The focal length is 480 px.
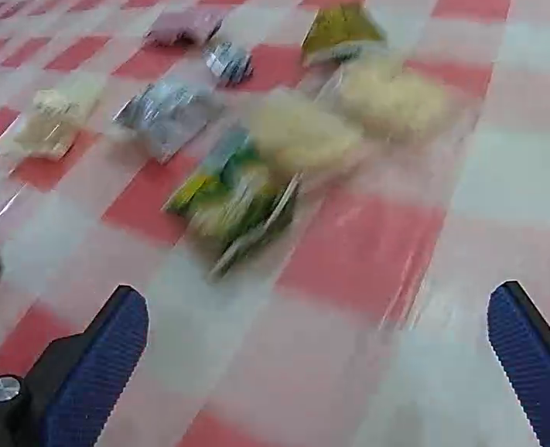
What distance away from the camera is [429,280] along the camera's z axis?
0.571 ft

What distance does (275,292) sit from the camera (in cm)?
19.0

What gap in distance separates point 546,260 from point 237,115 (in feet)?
0.606

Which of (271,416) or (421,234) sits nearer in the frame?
(271,416)

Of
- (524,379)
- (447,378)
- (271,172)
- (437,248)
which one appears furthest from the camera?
(271,172)

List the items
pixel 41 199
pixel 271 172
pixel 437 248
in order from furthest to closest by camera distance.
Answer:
pixel 41 199, pixel 271 172, pixel 437 248

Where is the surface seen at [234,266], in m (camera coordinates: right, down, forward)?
(-0.017, 0.018, 0.203)

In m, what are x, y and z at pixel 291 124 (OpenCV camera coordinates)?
(0.008, -0.047, 0.224)

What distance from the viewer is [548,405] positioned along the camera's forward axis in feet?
0.255

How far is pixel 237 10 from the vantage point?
0.371 m

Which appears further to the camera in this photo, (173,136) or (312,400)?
(173,136)

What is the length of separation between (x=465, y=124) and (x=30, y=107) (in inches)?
13.23

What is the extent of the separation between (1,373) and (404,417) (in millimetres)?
180

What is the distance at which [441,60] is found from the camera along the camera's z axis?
0.260 m

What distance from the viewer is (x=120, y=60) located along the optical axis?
365 mm

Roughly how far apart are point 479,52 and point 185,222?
199mm

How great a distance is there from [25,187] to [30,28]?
1.150ft

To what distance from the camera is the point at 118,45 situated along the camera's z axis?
0.389m

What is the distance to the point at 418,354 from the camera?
0.517 feet

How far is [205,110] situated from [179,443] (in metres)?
0.176

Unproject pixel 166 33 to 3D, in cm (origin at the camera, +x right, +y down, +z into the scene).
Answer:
(-8.7, -14.5, 34.4)

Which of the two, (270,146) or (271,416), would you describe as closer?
(271,416)

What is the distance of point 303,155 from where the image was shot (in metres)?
0.212
